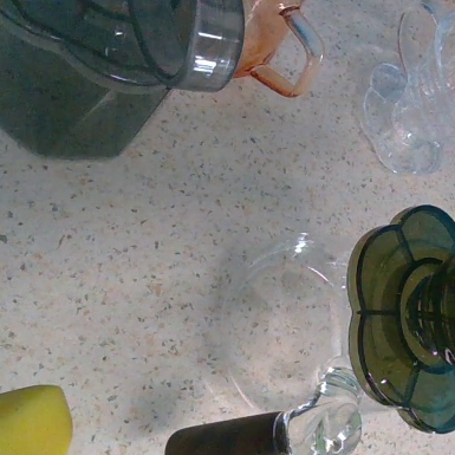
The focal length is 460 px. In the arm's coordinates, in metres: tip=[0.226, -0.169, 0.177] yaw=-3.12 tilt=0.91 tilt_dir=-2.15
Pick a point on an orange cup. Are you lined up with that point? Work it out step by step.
Orange cup: pixel (273, 46)
Where the gripper would land if lowered straight down: (100, 378)
Offset right in the picture ≈ 0.070 m
Offset up in the picture ≈ 0.192 m
Picture right, in the arm's axes = (cos(yaw), sin(yaw)) = (cos(-3.12), sin(-3.12)) = (-1.000, -0.022)
Picture up, in the arm's axes = (-sin(yaw), cos(yaw)) = (0.022, -1.000)
Move = offset right × picture right + offset up × picture up = 0.070 × (-1.000, -0.022) + 0.192 × (0.022, -1.000) = (-0.066, -0.194) m
Target = tip + move = (0.226, -0.169) + (-0.066, -0.194) = (0.160, -0.363) m
Length of the move = √((-0.066)² + (-0.194)²) = 0.205 m
Lined up (within 0.02 m)? 0.205 ≥ 0.02, so no
